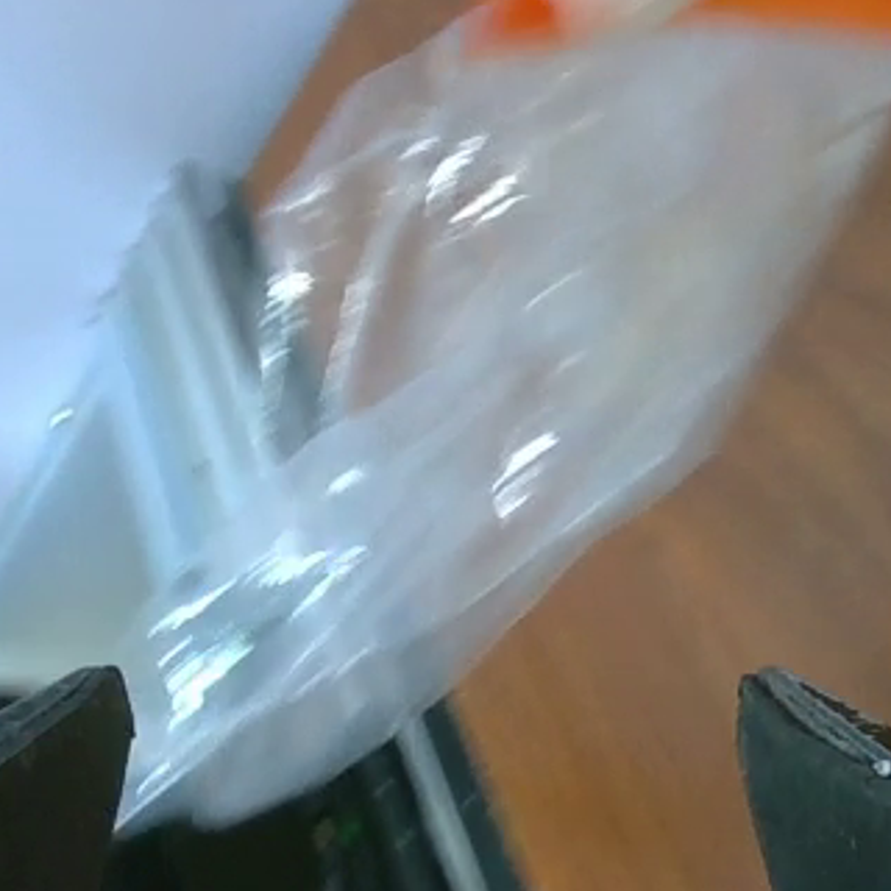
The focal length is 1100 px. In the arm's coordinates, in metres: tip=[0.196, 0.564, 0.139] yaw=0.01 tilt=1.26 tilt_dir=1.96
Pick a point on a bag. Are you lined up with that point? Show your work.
Bag: pixel (471, 346)
Where the gripper would land if lowered vertically: (872, 723)
Error right in the picture: about -0.112 m
Error up in the picture: about 0.117 m
Picture right, in the arm's axes = (cos(yaw), sin(yaw)) = (cos(0.01), sin(0.01)) = (1.000, 0.010)
Picture up, in the arm's axes = (-sin(yaw), cos(yaw)) = (-0.010, 1.000)
Move = error right * picture right + error up * picture up = -0.112 * (1.000, 0.010) + 0.117 * (-0.010, 1.000) = (-0.113, 0.116) m
Target = tip + move = (0.196, 0.564) + (-0.113, 0.116) = (0.083, 0.680) m
Distance to move = sqrt((-0.113)^2 + 0.116^2) = 0.162 m
Lined up (within 0.02 m)? 0.162 >= 0.02, so no
